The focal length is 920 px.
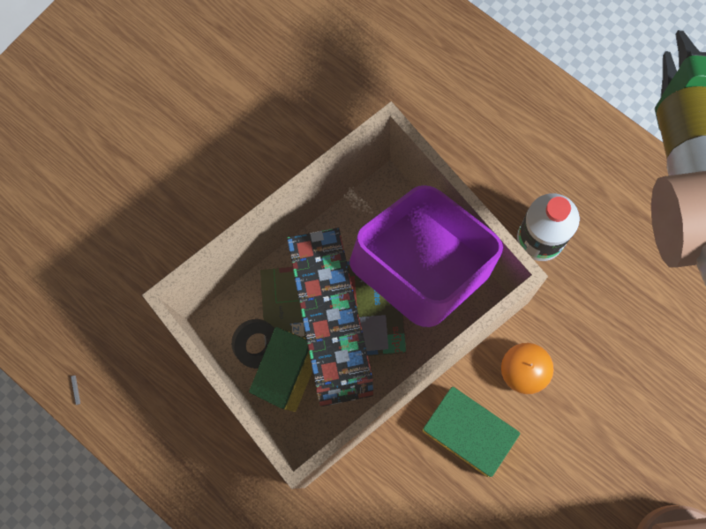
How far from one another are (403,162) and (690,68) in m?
0.463

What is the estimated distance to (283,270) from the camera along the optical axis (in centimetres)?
126.6

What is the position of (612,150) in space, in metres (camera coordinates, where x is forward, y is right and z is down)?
(1.329, 0.376, -0.166)

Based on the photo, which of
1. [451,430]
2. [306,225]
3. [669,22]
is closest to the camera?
[451,430]

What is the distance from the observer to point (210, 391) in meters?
1.273

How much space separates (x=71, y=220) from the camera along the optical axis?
134.0cm

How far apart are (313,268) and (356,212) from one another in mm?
203

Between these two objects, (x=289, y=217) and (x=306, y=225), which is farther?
(x=306, y=225)

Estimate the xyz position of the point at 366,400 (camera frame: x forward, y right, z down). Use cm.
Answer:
(125.8, 1.9, 18.7)

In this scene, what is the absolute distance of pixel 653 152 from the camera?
132.6 cm

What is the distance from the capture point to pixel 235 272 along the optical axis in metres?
1.270

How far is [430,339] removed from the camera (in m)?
1.274

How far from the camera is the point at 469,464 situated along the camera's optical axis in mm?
1232

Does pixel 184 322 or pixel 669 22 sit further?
pixel 669 22

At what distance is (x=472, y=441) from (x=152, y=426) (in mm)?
439

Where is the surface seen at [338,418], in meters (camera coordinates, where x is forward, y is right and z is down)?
(1.254, -0.020, 0.211)

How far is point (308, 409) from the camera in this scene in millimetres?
1258

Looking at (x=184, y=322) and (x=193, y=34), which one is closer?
(x=184, y=322)

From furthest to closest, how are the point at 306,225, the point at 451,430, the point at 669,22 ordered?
the point at 669,22, the point at 306,225, the point at 451,430

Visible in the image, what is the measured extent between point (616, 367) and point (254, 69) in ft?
2.241

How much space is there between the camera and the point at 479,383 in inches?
49.60

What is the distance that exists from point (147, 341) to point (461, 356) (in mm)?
441

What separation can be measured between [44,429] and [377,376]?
1058 mm
